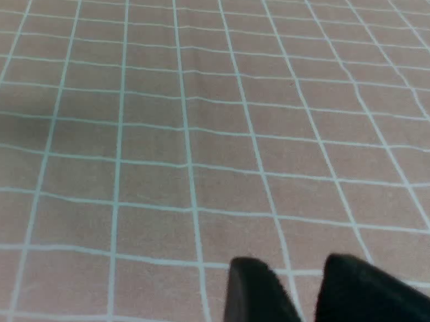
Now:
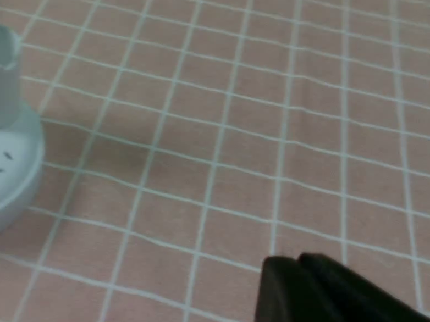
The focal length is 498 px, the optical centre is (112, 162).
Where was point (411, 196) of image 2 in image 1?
[318, 129]
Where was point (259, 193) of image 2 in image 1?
[170, 142]
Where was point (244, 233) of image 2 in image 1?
[162, 178]
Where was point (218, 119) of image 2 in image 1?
[116, 87]
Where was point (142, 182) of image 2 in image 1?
[47, 148]
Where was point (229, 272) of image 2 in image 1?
[153, 214]
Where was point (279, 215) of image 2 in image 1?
[193, 159]
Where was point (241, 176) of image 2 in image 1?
[148, 131]
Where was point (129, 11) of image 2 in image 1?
[12, 11]
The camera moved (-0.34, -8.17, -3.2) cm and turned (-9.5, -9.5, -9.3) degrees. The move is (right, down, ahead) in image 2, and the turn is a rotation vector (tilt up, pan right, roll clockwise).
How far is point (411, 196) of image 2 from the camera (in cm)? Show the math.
Same point in image 1: (318, 129)
Lens distortion: small
Without the rotation = (318, 129) rotated by (9.5, 9.5, 9.3) degrees = (438, 83)
Parallax in y = 83 - 196 = -113 px
Pixels from centre = 83 - 162 = -79 px
Depth = (focal length × move down - pixels from centre × move ahead) / parallax = (498 × (-8.17) - (-79) × (-3.2)) / (-113) = (-4068.66 - 252.8) / (-113) = -4321.46 / (-113) = 38.2 cm
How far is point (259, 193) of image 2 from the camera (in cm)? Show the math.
Same point in image 1: (170, 142)
Lens distortion: small
Without the rotation = (170, 142) rotated by (9.5, 9.5, 9.3) degrees = (268, 73)
Parallax in y = 73 - 193 = -120 px
Pixels from centre = 73 - 162 = -89 px
Depth = (focal length × move down - pixels from centre × move ahead) / parallax = (498 × (-8.17) - (-89) × (-3.2)) / (-120) = (-4068.66 - 284.8) / (-120) = -4353.46 / (-120) = 36.3 cm
